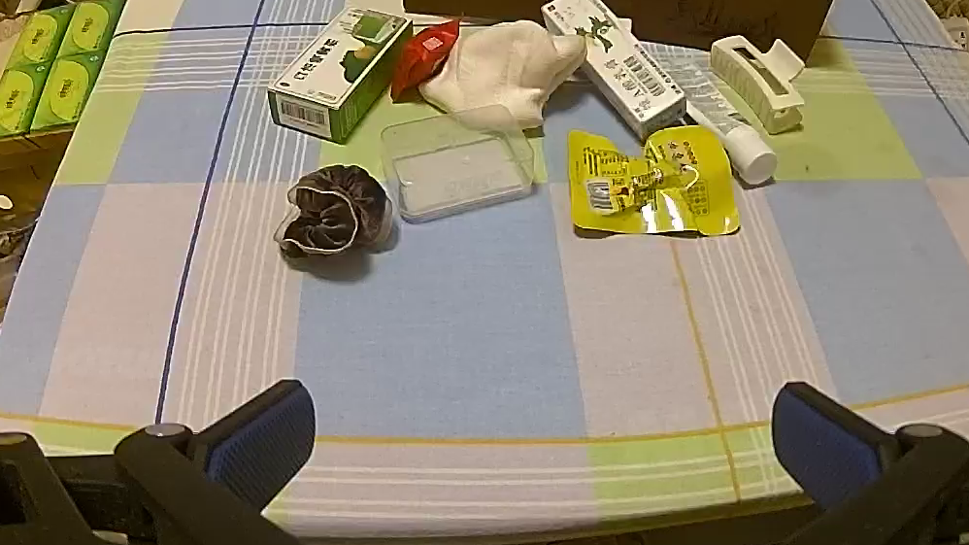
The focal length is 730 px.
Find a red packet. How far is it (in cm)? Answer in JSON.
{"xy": [422, 52], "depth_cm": 47.5}
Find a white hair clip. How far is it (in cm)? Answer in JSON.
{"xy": [762, 82], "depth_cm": 51.1}
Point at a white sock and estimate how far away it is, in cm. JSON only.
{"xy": [505, 72], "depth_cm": 47.5}
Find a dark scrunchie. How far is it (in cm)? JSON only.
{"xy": [330, 213], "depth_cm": 37.8}
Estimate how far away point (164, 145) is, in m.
0.443
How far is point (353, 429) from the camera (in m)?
0.336
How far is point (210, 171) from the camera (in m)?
0.432
